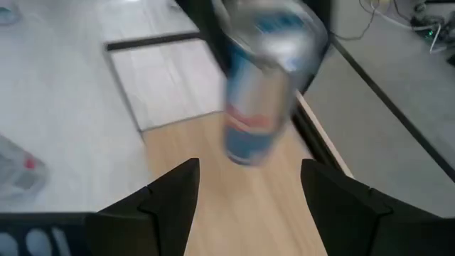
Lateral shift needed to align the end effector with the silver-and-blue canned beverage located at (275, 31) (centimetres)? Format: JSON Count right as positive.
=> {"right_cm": 1.2}
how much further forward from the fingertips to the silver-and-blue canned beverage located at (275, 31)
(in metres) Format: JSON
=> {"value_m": 0.030}
